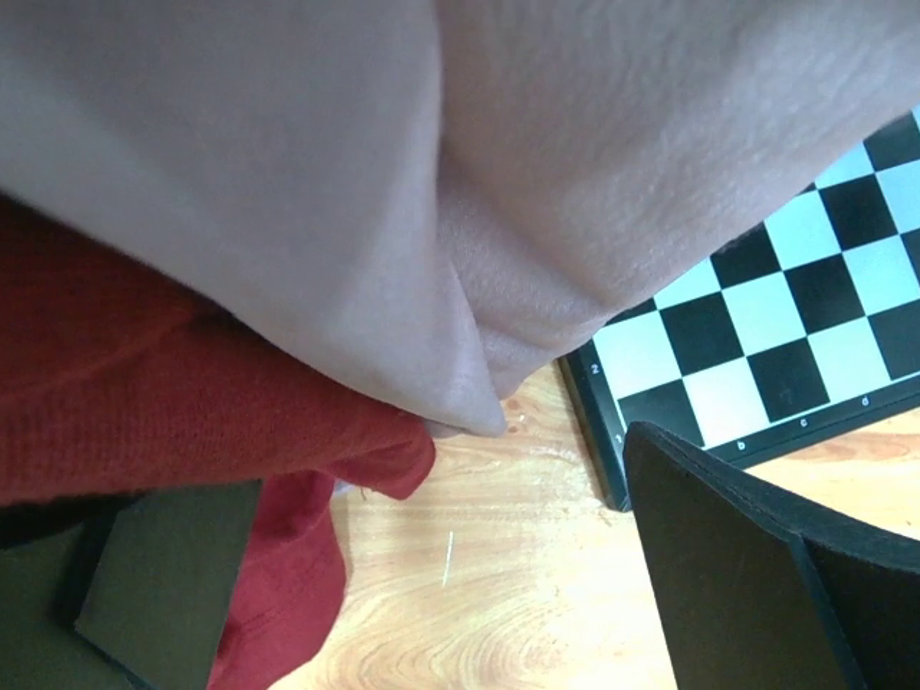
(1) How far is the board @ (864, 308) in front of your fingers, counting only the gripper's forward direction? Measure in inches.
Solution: around 4.7 inches
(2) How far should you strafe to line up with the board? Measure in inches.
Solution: 7.6 inches right
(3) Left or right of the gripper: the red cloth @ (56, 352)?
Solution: left
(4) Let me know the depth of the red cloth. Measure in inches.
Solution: around 2.0 inches
